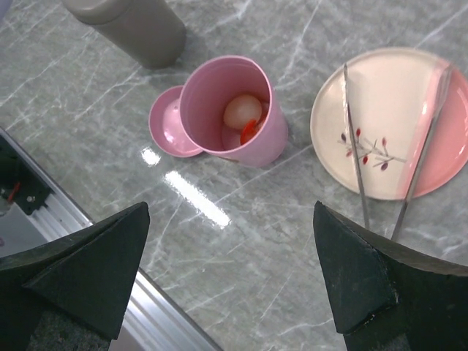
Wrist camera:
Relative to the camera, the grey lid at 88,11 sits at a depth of 13.8 inches.
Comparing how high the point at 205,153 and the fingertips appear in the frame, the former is higher.
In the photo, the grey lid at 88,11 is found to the left of the gripper.
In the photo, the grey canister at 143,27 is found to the left of the gripper.
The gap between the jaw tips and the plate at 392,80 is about 14.3 inches.
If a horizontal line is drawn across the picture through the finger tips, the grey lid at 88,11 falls above it.
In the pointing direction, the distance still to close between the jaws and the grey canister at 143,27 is 13.2 inches.
